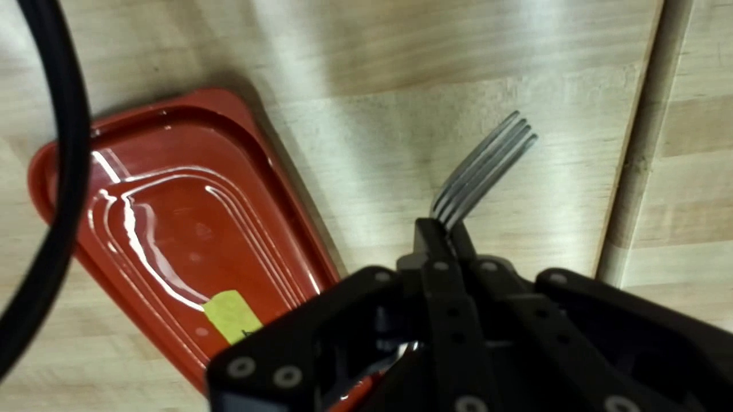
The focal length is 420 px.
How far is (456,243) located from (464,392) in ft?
0.26

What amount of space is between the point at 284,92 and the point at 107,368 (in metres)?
0.23

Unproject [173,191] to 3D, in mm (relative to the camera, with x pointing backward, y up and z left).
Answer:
(-180, 7, 83)

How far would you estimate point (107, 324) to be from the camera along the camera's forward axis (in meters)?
0.25

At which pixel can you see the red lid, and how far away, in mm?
(183, 234), 191 mm

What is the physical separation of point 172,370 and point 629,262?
0.28m

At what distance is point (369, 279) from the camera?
0.387ft

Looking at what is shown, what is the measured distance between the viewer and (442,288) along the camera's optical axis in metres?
0.11

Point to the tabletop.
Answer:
[572,189]

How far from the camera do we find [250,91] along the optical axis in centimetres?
17.2

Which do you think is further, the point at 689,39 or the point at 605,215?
the point at 605,215

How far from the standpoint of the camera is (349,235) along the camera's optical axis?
214 mm

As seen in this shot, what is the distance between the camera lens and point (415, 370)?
0.09 m

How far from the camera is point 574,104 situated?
17.6 centimetres

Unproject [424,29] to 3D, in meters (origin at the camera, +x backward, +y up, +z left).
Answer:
(-0.160, 0.068, -0.022)

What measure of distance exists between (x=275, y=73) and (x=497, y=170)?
0.10 m

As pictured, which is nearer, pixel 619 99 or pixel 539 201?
pixel 619 99

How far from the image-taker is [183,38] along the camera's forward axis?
6.31 inches

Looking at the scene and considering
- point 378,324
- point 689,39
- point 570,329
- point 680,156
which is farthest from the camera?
point 680,156
